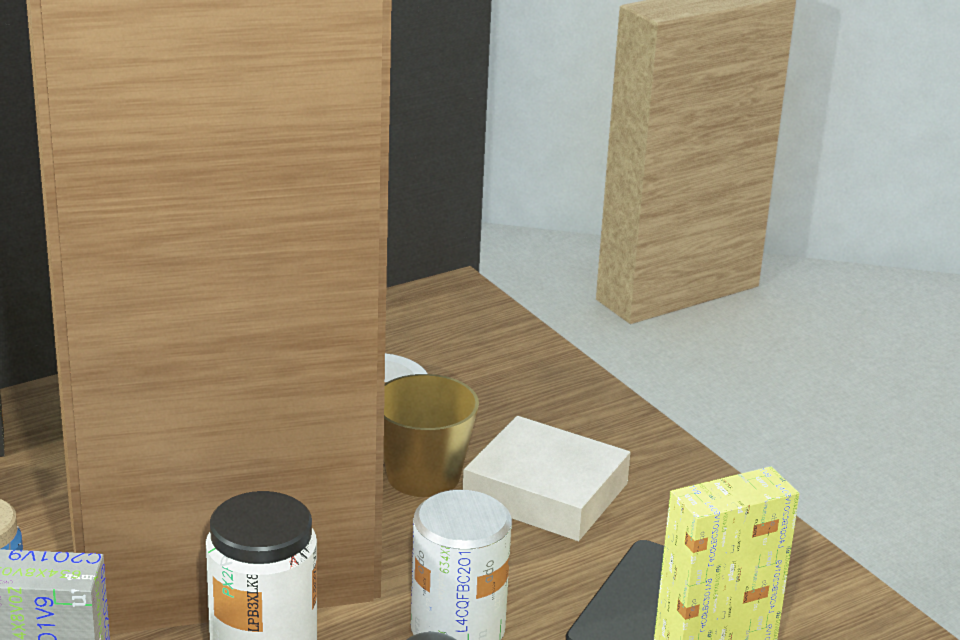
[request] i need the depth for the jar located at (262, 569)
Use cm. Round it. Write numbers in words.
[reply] One hundred twenty-eight centimetres.
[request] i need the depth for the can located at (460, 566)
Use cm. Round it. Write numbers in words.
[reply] One hundred thirty-six centimetres.
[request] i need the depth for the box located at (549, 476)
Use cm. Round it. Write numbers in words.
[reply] One hundred fifty-six centimetres.
